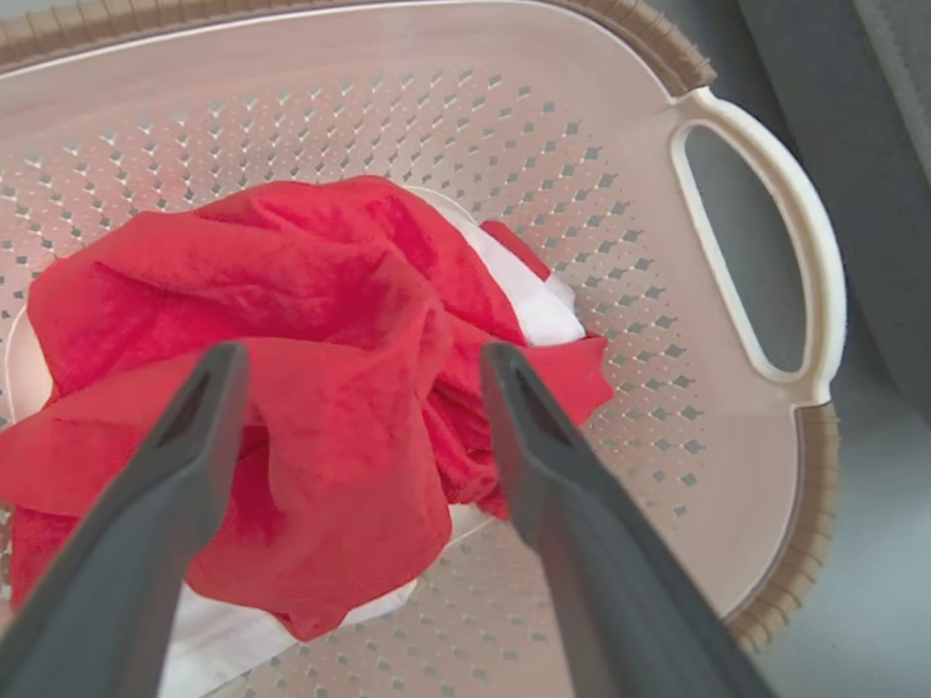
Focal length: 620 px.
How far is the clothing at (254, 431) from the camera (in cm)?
21.6
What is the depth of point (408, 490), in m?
0.183
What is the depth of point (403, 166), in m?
0.297
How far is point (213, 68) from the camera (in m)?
0.198
